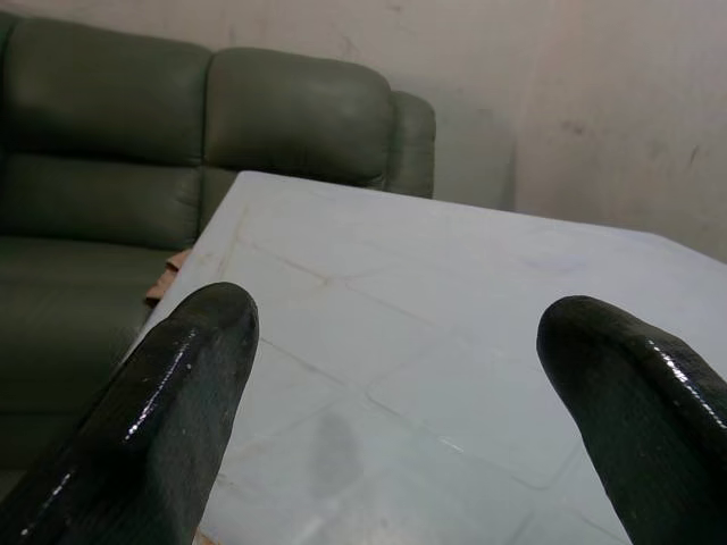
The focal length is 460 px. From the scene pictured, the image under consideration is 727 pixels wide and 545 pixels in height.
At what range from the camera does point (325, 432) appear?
229mm

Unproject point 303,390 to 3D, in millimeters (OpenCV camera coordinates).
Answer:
(-36, 64, 256)

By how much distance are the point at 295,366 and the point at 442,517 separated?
120mm

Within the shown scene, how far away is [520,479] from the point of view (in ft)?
0.731

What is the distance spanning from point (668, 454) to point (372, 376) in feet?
0.735

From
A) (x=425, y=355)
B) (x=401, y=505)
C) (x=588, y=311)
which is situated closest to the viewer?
(x=588, y=311)

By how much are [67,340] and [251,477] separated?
0.868m

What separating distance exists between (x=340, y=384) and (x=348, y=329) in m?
0.068

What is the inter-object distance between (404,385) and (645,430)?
0.707 feet

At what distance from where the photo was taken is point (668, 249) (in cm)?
76.8

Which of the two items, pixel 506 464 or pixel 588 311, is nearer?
pixel 588 311

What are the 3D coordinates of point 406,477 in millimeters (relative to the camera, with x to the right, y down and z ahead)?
(17, 93, 211)

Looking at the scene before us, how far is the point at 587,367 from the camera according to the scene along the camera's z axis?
8.5cm

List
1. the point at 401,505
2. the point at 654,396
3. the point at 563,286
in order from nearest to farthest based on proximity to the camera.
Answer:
the point at 654,396 < the point at 401,505 < the point at 563,286

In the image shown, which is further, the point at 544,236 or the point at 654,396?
the point at 544,236

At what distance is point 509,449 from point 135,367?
0.220 metres

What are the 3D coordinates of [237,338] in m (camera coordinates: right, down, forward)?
(-0.025, 0.012, 0.087)

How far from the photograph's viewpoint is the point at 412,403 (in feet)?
0.865

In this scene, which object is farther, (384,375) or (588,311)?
(384,375)

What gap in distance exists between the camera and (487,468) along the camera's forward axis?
0.743ft

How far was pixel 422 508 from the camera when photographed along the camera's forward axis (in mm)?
197

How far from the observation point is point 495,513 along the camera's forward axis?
0.201 meters

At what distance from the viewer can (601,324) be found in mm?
83
